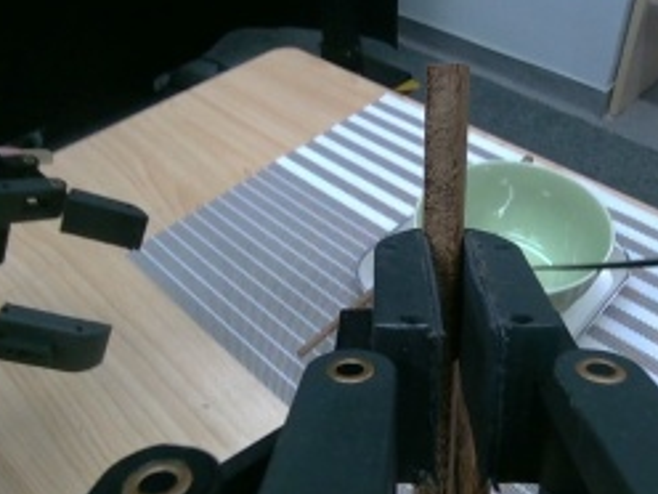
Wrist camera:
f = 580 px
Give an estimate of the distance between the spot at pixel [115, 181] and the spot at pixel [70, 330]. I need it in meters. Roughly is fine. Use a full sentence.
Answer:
The estimated distance from the spot at pixel [70, 330] to the spot at pixel [115, 181] is 0.32 meters.
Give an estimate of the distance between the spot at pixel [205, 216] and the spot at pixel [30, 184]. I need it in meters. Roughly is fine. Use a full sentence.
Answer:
The estimated distance from the spot at pixel [30, 184] to the spot at pixel [205, 216] is 0.20 meters.
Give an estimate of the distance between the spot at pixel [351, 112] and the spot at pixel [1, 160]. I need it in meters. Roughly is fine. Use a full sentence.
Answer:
The estimated distance from the spot at pixel [1, 160] to the spot at pixel [351, 112] is 0.34 meters.
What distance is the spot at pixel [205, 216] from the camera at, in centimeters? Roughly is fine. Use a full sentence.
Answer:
The spot at pixel [205, 216] appears at a camera distance of 48 centimeters.
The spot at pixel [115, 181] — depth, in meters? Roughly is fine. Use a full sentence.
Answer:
Seen from the camera, the spot at pixel [115, 181] lies at a depth of 0.53 meters.
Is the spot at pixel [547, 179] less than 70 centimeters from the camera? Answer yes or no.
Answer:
yes
